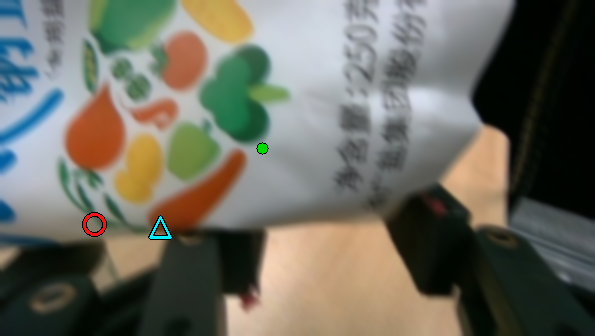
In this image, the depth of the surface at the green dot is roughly 6.0 cm.
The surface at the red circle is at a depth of 6.7 cm.
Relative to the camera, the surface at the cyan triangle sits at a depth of 6.8 cm.
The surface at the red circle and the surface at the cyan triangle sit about 1.4 cm from each other.
